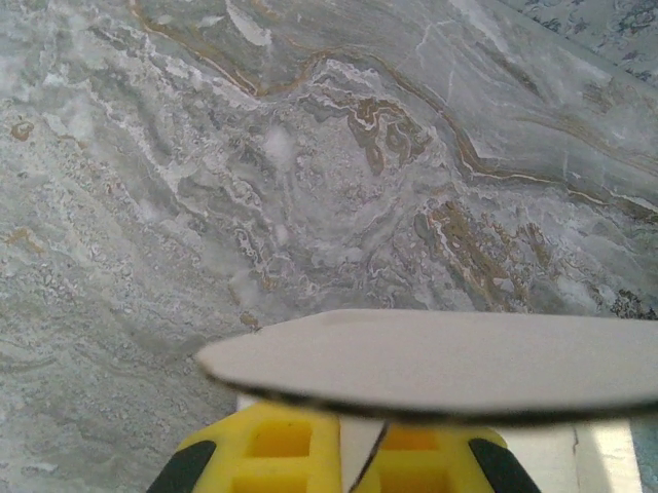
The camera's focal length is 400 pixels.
Give the depth of point <353, 164> relative to the camera. A rough figure will do. Write numbers in words.

nine inches

Along the viewing direction, how far away is point <102, 379>? A rough figure will do. Write numbers in words.

six inches

does point <159, 43> exceed 10 inches in distance from the camera

no

Out of point <23, 271> and point <378, 222>, which one is the farther away?

point <378, 222>

Looking at this photo, what's the depth of point <11, 210>? A rough figure will do. Write numbers in words.

six inches

Could you estimate how far point <408, 70> is from the camera? A rough figure will do. Write numbers in words.

ten inches

How far does point <11, 210> sit from point <159, 43>? A rough figure will do. Write numbers in words.

four inches

distance point <378, 222> and point <102, 379>
A rough figure will do. Write numbers in words.

six inches

